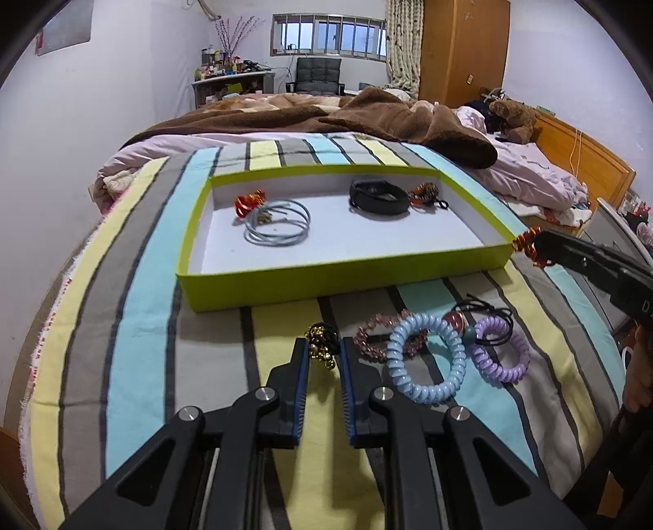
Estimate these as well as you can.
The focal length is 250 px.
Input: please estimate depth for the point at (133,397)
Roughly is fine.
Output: 10 centimetres
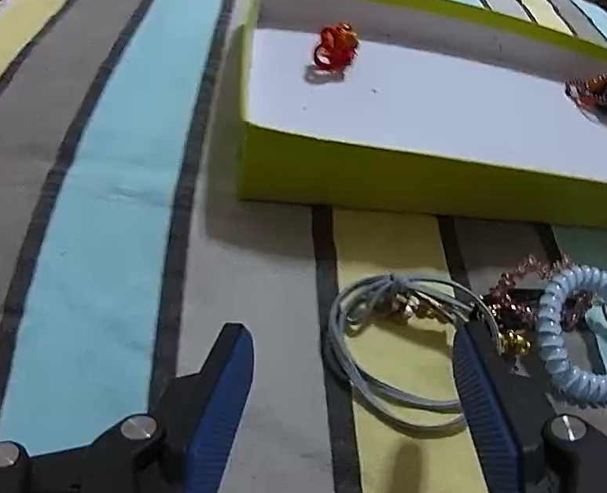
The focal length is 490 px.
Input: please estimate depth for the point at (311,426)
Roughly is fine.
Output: 13 centimetres
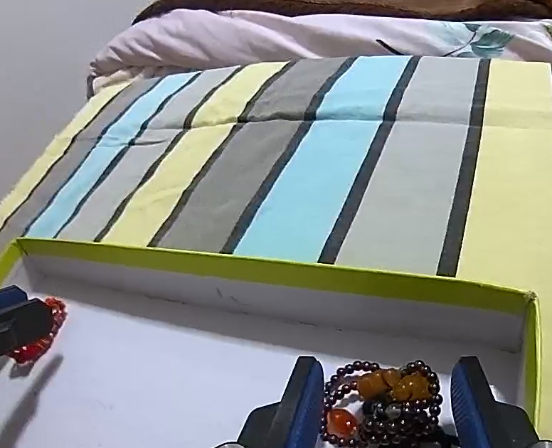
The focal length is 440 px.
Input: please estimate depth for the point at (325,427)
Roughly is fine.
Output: 13 centimetres
